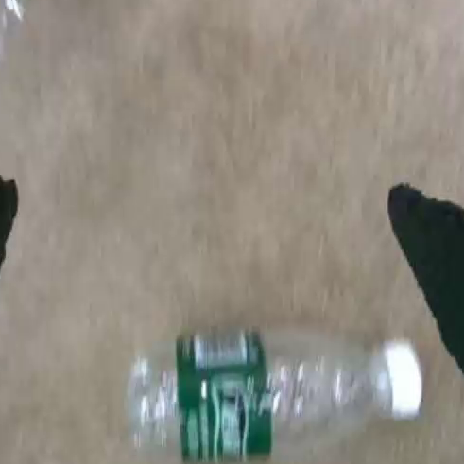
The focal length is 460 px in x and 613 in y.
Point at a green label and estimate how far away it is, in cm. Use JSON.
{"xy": [222, 369], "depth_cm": 27.1}
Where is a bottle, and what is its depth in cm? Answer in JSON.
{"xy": [241, 394], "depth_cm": 26.6}
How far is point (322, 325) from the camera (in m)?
0.32
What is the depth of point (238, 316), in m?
0.33
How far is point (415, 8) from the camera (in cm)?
33.6
